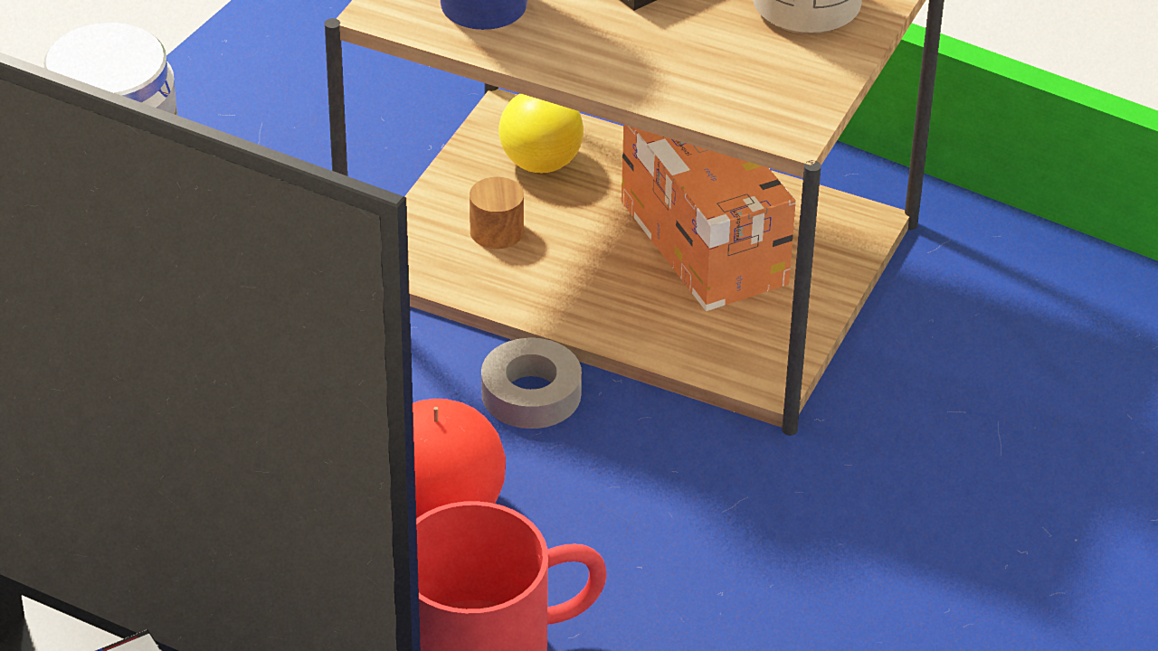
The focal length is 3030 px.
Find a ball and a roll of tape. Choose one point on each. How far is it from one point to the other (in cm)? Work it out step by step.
Ball: pixel (540, 134), depth ≈ 200.3 cm
Roll of tape: pixel (526, 400), depth ≈ 186.8 cm
Difference across the image ≈ 17.3 cm
Depth difference = 200.3 - 186.8 = 13.5 cm
Total distance = √(difference across the image² + depth difference²) = √(17.3² + 13.5²) = 21.9 cm
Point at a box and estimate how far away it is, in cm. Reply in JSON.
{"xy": [709, 216], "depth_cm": 190.0}
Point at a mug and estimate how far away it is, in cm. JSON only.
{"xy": [489, 573], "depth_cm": 174.9}
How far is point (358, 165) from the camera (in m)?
2.064
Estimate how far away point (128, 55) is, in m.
1.981
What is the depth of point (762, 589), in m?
1.781
